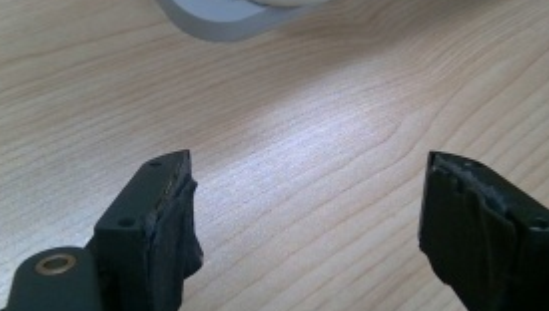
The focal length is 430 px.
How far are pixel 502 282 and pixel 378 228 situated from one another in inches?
3.51

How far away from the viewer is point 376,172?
0.568 ft

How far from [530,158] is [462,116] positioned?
0.036 meters

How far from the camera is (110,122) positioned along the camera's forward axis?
0.154m

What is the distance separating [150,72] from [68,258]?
10.9 centimetres

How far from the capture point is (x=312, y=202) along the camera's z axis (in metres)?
0.161

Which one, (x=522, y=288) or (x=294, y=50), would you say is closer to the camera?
(x=522, y=288)

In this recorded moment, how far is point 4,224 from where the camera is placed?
0.434 feet

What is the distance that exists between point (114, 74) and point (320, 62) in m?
0.084

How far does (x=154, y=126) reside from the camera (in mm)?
157

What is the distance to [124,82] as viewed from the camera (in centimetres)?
16.1

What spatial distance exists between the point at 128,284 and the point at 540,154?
0.194m

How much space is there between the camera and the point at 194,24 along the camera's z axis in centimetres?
17.1

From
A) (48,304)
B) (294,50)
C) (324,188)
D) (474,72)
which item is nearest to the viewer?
(48,304)

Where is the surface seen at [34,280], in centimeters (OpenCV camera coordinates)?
(-3.6, 1.9, 6.4)

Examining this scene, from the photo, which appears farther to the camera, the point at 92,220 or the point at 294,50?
the point at 294,50

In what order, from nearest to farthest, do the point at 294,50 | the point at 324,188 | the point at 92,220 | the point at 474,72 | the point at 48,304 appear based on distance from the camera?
1. the point at 48,304
2. the point at 92,220
3. the point at 324,188
4. the point at 294,50
5. the point at 474,72

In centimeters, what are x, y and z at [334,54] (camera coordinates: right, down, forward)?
(2.6, -4.4, 19.1)

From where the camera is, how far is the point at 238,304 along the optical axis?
5.52 inches

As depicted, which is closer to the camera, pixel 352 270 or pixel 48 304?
pixel 48 304

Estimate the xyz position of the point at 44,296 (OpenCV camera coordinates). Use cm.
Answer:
(-3.3, 2.0, 6.1)

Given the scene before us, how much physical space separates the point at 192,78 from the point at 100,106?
0.036 m

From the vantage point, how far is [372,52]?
0.647 ft
